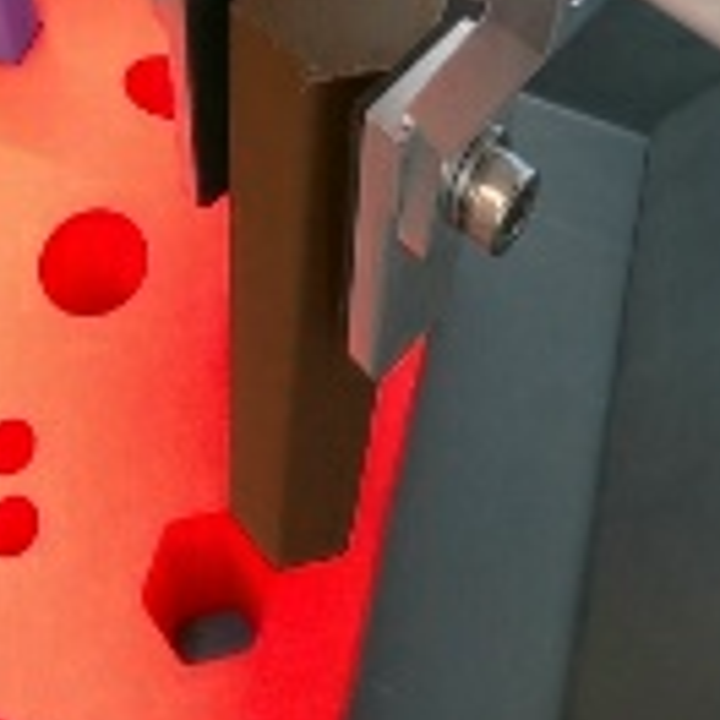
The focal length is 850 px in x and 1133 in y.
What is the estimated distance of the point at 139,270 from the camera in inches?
11.50

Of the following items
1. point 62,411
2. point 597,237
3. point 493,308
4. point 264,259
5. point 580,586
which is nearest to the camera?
point 264,259

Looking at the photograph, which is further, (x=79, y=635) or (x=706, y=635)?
(x=706, y=635)

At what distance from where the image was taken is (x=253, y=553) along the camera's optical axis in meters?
0.239

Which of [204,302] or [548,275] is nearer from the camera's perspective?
[204,302]

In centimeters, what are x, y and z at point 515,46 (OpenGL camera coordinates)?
(2.1, 3.2, -11.8)

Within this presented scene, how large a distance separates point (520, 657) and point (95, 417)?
0.483 ft

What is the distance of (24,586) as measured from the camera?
21.9 centimetres

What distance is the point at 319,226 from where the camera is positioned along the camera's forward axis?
14.3 centimetres

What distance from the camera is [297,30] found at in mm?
131

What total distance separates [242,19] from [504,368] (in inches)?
8.60

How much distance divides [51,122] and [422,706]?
7.83 inches

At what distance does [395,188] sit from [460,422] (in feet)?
0.667

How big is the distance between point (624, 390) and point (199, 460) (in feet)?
0.543

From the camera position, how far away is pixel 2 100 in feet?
0.993

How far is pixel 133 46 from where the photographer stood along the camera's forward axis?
323 millimetres

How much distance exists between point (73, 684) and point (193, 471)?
5.6 cm

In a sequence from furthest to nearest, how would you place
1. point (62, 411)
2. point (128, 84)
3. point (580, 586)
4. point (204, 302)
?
point (128, 84), point (580, 586), point (204, 302), point (62, 411)

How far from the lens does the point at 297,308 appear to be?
152mm

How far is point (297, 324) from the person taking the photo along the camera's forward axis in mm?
155

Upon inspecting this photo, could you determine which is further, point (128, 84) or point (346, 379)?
point (128, 84)

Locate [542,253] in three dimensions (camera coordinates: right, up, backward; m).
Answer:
(0.075, 0.033, -0.364)

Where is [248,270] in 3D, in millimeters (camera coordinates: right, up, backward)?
(-21, 13, -159)
